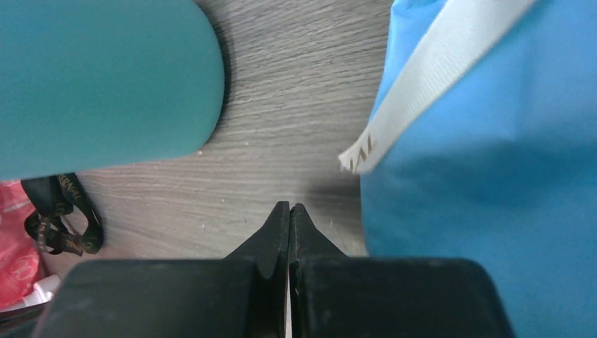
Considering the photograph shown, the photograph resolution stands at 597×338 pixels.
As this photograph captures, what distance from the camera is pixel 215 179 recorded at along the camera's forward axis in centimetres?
19.7

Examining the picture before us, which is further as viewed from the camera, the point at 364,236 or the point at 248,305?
the point at 364,236

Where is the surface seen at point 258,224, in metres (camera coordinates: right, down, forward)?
(-0.022, 0.031, 0.181)

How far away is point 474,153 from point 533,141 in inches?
0.58

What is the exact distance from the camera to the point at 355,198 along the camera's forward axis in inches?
5.46

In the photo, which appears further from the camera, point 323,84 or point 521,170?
point 323,84

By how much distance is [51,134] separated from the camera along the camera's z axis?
0.358 ft

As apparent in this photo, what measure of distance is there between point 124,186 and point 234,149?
0.526ft

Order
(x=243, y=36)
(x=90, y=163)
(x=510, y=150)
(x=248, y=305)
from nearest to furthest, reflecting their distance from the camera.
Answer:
(x=248, y=305)
(x=510, y=150)
(x=90, y=163)
(x=243, y=36)

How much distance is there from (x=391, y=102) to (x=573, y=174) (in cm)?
5.3

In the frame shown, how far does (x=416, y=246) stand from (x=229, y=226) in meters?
0.122

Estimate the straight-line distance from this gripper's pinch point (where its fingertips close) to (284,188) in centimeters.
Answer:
1.7

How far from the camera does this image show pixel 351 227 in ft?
0.467

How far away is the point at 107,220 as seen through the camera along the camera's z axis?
1.051 ft

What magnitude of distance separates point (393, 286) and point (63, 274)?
591 mm

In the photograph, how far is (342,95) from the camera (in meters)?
0.132

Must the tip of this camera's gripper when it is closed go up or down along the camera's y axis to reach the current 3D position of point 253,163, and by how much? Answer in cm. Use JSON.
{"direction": "up", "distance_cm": 2.4}

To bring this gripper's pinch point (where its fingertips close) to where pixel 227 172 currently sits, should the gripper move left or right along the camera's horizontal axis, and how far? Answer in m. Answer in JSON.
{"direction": "left", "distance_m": 0.039}

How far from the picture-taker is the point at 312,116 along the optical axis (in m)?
0.143

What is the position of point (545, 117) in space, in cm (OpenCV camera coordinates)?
(6.7, -1.5, 8.1)

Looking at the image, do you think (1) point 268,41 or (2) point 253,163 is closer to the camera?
(1) point 268,41

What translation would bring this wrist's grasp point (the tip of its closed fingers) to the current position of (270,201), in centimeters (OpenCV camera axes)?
(-1.1, -0.2, 2.2)

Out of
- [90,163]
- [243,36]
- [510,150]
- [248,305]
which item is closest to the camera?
[248,305]

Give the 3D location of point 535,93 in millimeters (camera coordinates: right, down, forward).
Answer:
(65, -21, 81)

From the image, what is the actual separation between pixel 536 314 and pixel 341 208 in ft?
0.257

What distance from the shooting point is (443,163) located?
0.327ft

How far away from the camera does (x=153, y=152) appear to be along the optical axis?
0.155 meters
